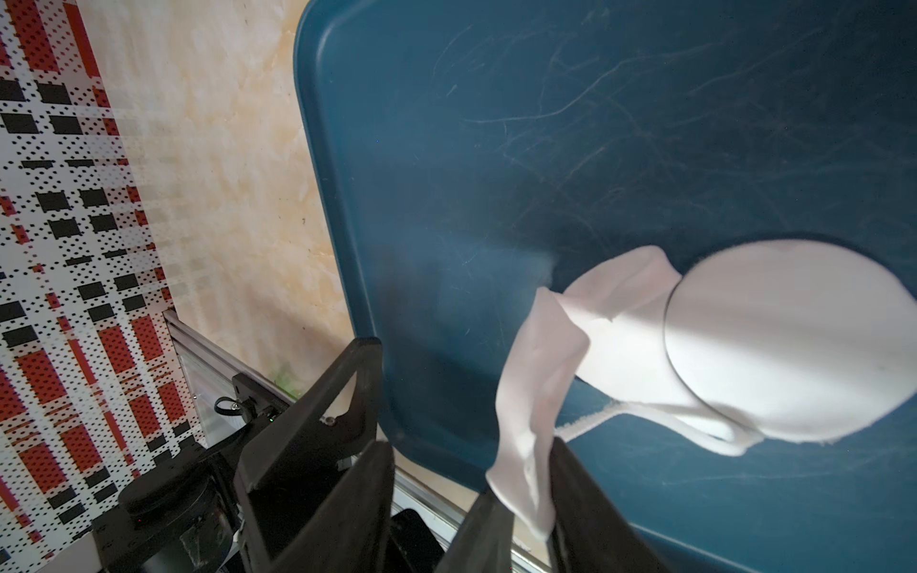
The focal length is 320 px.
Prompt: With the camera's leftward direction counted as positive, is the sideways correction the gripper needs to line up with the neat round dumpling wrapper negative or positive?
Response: negative

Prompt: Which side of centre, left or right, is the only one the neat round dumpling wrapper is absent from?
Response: left

